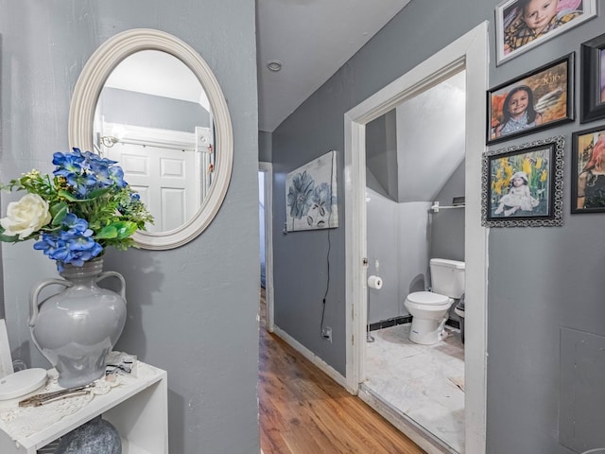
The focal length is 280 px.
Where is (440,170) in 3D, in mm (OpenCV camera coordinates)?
(1545, -632, 3180)

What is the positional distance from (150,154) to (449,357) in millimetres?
2895

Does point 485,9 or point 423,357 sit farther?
point 423,357

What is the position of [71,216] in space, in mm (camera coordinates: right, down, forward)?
(-527, -25, 646)

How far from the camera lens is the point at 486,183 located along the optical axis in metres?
1.20

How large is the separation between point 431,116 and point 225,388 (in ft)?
8.92

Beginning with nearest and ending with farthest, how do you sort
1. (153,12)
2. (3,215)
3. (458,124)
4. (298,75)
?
(3,215) → (153,12) → (298,75) → (458,124)

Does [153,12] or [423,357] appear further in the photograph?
[423,357]

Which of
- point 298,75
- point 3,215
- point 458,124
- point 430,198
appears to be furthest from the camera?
point 430,198

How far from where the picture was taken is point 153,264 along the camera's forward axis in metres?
1.03

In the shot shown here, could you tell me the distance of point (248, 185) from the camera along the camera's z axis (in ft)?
3.94

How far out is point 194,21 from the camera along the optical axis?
3.59 feet

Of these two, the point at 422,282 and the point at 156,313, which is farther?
the point at 422,282

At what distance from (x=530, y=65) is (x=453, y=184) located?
7.96ft

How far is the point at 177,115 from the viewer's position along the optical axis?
1.07 metres

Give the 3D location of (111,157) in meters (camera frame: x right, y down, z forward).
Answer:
(-0.65, -0.24, 0.96)

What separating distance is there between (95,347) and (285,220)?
2.49 metres

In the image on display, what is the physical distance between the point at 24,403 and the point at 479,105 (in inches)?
69.6

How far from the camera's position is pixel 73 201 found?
0.66 metres

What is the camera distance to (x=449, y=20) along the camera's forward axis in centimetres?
135

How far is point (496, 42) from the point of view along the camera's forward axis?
3.78ft

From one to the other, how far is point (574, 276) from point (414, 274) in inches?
103

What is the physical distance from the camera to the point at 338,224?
7.39 ft
